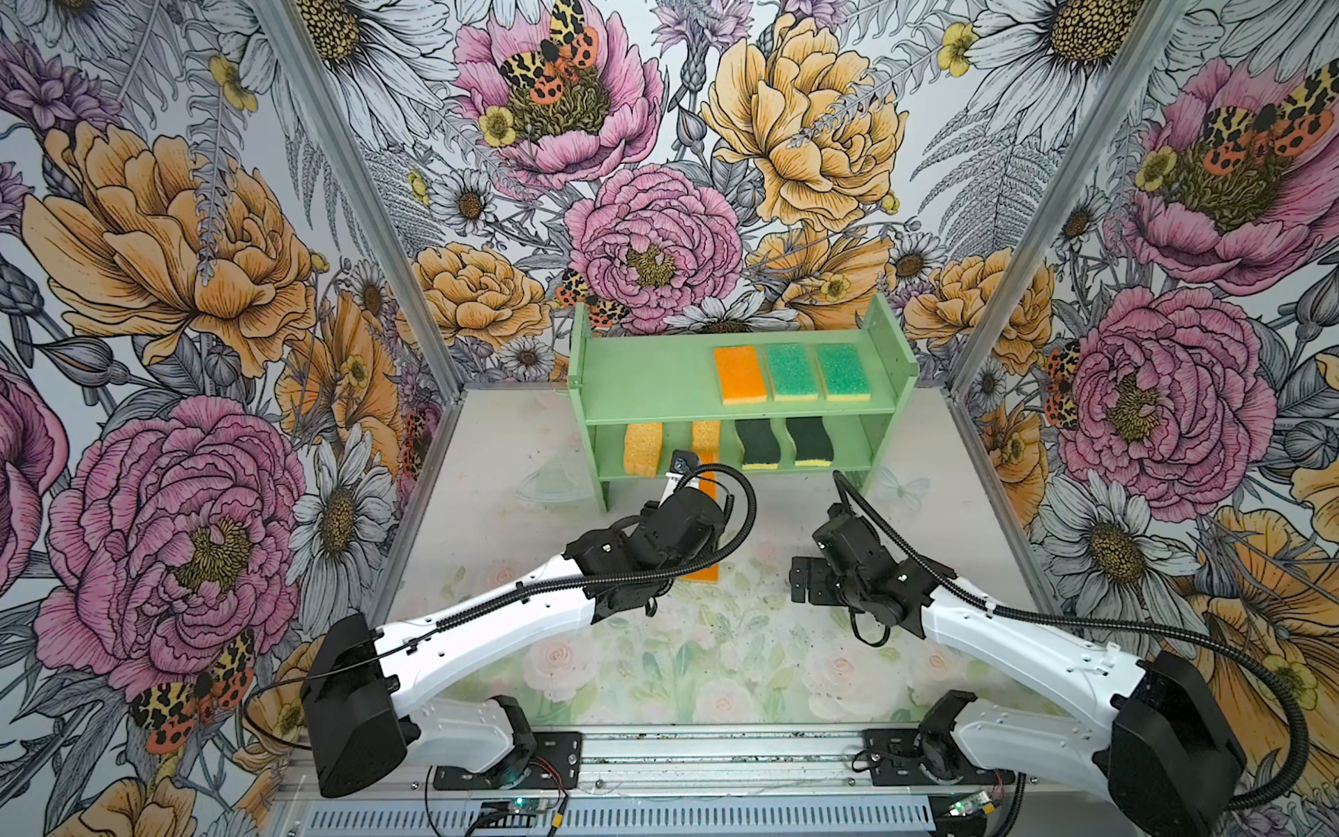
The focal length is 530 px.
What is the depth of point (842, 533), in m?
0.649
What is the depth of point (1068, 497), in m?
0.934
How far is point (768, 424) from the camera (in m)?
0.973
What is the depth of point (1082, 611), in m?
0.900
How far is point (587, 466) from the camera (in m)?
0.897
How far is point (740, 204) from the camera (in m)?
0.964
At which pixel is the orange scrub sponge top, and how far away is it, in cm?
(742, 381), 84.2 cm
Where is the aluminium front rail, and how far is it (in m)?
(652, 759), 0.765 m
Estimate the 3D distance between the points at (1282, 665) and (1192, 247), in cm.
52.4
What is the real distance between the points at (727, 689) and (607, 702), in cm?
18.5
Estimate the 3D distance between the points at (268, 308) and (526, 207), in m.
0.441
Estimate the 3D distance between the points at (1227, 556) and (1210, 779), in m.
0.375
